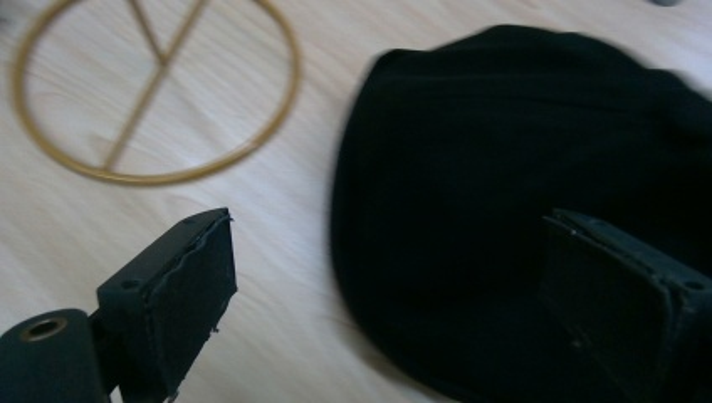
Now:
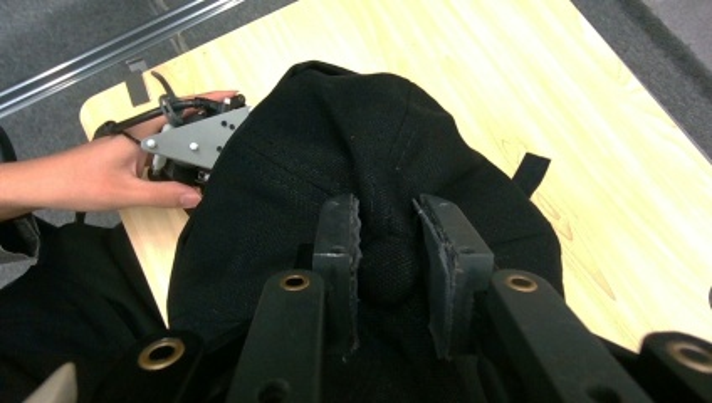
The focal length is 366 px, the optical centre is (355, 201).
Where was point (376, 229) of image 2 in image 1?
moved
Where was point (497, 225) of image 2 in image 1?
moved
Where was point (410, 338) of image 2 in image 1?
moved
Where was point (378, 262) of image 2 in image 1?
moved
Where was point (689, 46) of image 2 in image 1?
out of view
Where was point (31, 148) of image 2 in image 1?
out of view
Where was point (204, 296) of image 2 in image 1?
moved
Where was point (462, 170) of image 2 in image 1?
moved
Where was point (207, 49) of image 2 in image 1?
out of view
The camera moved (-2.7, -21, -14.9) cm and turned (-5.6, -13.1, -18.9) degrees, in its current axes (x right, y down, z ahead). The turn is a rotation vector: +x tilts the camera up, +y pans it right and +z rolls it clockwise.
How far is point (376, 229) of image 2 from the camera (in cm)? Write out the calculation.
In image 1: it moved, so can't triangulate
Estimated depth ≈ 10.5 cm
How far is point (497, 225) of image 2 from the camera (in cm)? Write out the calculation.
In image 1: it moved, so can't triangulate
Estimated depth ≈ 13.5 cm
